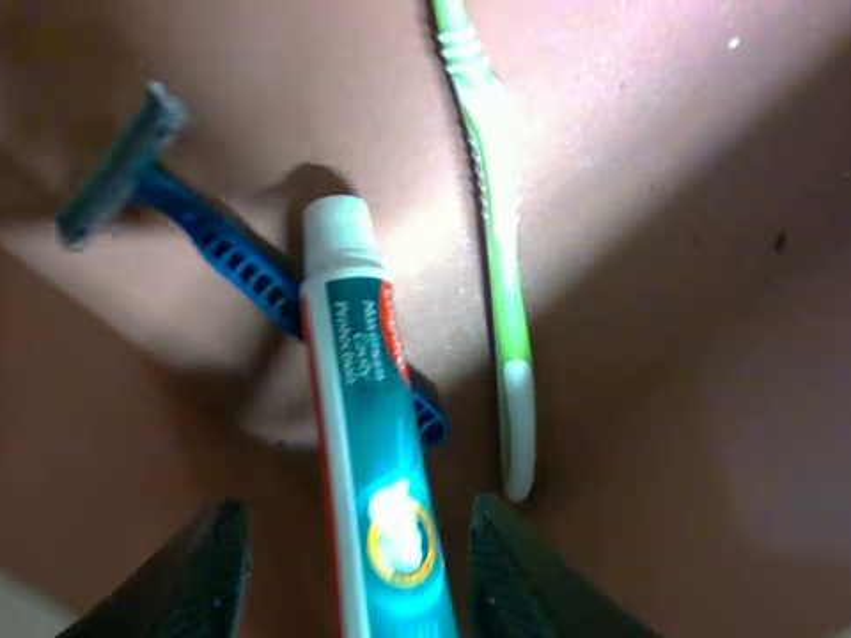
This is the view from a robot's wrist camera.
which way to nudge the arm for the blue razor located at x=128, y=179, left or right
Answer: Left.
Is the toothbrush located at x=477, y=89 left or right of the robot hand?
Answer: Right.
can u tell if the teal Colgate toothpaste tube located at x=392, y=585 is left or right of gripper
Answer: Right.
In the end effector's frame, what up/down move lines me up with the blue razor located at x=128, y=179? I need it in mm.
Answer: Up: 43 millimeters.
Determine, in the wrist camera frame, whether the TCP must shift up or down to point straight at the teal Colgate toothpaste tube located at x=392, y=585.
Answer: Down.
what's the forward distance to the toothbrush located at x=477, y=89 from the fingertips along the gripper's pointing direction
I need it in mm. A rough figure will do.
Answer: 73 millimeters.
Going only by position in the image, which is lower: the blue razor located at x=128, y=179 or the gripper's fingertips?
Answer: The gripper's fingertips.
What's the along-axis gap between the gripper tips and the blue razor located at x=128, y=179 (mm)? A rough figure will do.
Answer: 63 millimeters.
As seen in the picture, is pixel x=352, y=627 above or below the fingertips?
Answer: Below.
